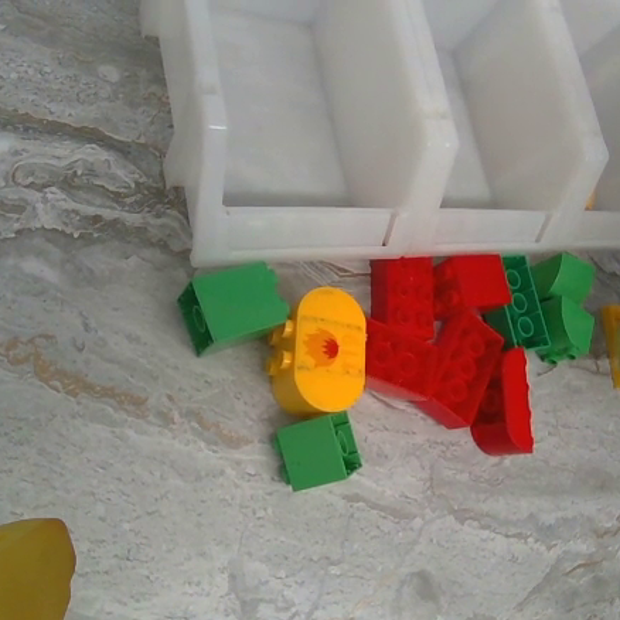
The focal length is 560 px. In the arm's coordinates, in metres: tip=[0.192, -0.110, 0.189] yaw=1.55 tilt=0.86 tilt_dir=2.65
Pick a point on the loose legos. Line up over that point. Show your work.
Loose legos: at (438, 361)
Where the gripper would land: (159, 523)
Error right in the image ≈ 0.141 m
Error up in the image ≈ 0.087 m
Image right, in the arm's axes = (cos(yaw), sin(yaw)) = (cos(1.55), sin(1.55)) = (0.021, 1.000)
Image up, in the arm's axes = (-sin(yaw), cos(yaw)) = (-1.000, 0.021)
Move = error right * image right + error up * image up = 0.141 * (0.021, 1.000) + 0.087 * (-1.000, 0.021) = (-0.084, 0.143) m
Goal = tip + move = (0.192, -0.110) + (-0.084, 0.143) = (0.108, 0.033) m
Length of the move = sqrt((-0.084)^2 + 0.143^2) = 0.166 m
Lined up already (within 0.02 m)? 0.166 >= 0.02, so no
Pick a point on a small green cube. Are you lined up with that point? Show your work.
Small green cube: at (317, 452)
Where the gripper would land: (159, 523)
Error right in the image ≈ 0.066 m
Error up in the image ≈ 0.033 m
Image right, in the arm's axes = (cos(yaw), sin(yaw)) = (cos(1.55), sin(1.55)) = (0.021, 1.000)
Image up, in the arm's axes = (-sin(yaw), cos(yaw)) = (-1.000, 0.021)
Move = error right * image right + error up * image up = 0.066 * (0.021, 1.000) + 0.033 * (-1.000, 0.021) = (-0.032, 0.067) m
Goal = tip + move = (0.192, -0.110) + (-0.032, 0.067) = (0.160, -0.043) m
Length of the move = sqrt((-0.032)^2 + 0.067^2) = 0.074 m
Lined up (within 0.02 m)? 0.074 >= 0.02, so no
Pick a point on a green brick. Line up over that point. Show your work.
Green brick: at (231, 305)
Where the gripper would land: (159, 523)
Error right in the image ≈ 0.018 m
Error up in the image ≈ 0.096 m
Image right, in the arm's axes = (cos(yaw), sin(yaw)) = (cos(1.55), sin(1.55)) = (0.021, 1.000)
Image up, in the arm's axes = (-sin(yaw), cos(yaw)) = (-1.000, 0.021)
Move = error right * image right + error up * image up = 0.018 * (0.021, 1.000) + 0.096 * (-1.000, 0.021) = (-0.096, 0.020) m
Goal = tip + move = (0.192, -0.110) + (-0.096, 0.020) = (0.096, -0.090) m
Length of the move = sqrt((-0.096)^2 + 0.020^2) = 0.098 m
Lined up already (within 0.02 m)? 0.098 >= 0.02, so no
